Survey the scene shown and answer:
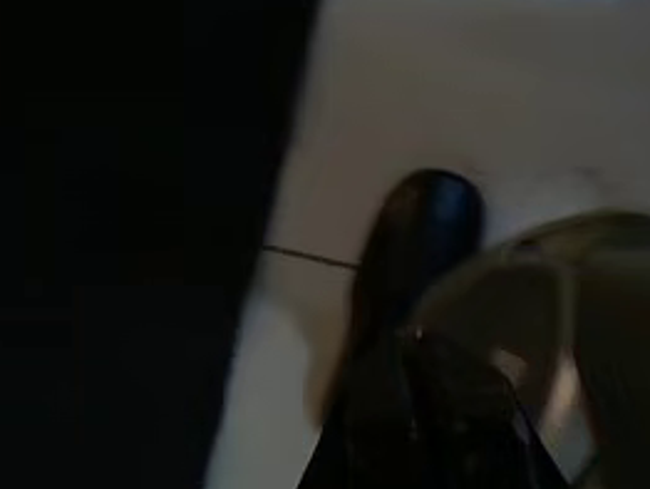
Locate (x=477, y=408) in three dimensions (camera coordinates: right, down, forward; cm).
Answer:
(1.4, 1.5, 8.8)

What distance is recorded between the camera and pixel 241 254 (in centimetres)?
58.2

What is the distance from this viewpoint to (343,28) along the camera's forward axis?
0.566 meters

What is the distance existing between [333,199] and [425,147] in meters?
0.062

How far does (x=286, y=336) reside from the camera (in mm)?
594

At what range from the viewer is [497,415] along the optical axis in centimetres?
8.7

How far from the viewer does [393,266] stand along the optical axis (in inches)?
22.80

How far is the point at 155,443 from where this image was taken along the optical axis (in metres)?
0.590

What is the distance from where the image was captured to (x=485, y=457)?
83 mm

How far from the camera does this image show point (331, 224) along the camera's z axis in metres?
0.587

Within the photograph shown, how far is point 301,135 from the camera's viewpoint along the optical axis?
1.885 feet

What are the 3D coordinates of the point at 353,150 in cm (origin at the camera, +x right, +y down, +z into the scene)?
(1.7, -5.5, 58.0)

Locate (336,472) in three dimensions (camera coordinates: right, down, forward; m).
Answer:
(0.001, 0.020, 0.085)
